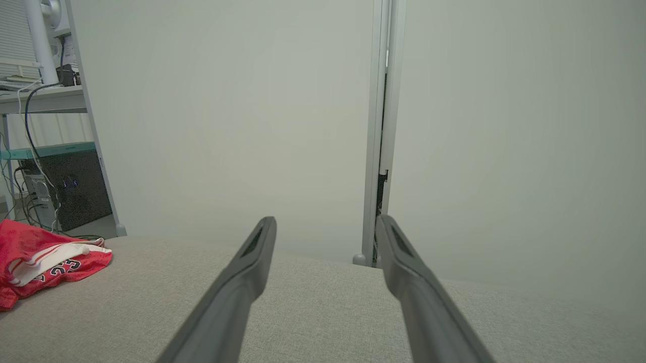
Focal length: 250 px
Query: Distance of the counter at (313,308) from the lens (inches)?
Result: 13.1 in.
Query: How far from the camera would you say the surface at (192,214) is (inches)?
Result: 33.2 in.
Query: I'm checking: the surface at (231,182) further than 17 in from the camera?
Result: Yes.
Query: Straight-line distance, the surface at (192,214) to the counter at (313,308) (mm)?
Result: 669 mm.
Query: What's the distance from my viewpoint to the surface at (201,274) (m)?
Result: 0.413 m.
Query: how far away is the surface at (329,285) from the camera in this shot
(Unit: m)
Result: 0.391 m.
